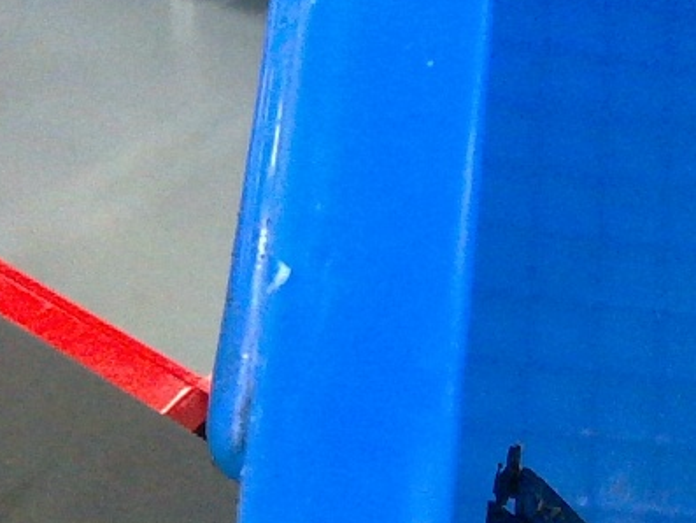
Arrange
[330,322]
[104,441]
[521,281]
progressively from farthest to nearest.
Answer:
[104,441] → [521,281] → [330,322]

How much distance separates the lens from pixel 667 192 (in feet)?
0.755

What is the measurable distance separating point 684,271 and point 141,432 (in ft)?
1.008

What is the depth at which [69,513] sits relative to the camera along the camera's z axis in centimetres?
36.4

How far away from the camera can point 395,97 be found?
6.5cm

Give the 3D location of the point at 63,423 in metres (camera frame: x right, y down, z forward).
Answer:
(-0.165, 0.095, 0.408)

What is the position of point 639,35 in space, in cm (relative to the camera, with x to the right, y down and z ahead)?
(9.7, -7.5, 24.1)

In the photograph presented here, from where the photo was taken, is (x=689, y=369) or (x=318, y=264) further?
(x=689, y=369)

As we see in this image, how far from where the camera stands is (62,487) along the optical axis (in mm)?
377

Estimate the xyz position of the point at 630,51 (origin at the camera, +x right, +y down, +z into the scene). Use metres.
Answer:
(0.094, -0.070, 0.239)

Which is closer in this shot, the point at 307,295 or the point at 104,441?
the point at 307,295

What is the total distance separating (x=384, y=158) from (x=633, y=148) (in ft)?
0.637

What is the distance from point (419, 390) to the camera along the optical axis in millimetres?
62

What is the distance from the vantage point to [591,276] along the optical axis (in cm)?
22.1

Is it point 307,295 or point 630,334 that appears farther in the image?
point 630,334

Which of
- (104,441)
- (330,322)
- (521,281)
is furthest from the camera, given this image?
(104,441)

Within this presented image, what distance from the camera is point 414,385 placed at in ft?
0.204

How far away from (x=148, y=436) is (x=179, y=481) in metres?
0.038

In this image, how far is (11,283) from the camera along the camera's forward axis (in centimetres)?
53.9

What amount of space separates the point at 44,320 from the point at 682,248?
0.434m

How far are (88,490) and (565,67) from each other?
316 mm

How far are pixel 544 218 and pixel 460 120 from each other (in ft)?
0.540

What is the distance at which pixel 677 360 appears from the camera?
0.713 ft
